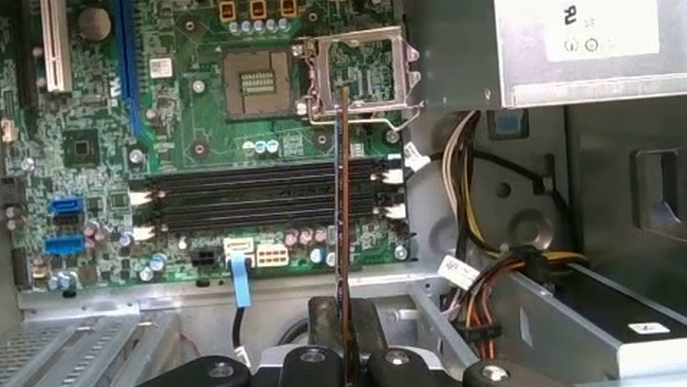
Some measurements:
Quick check: width of the square processor socket near column 255, row 75?
My estimate is 4.0 cm.
please estimate depth for the green motherboard near column 191, row 5
It's about 34.3 cm away.
What's the camera's distance to the square processor socket near column 255, row 75?
It's 34.5 cm away.
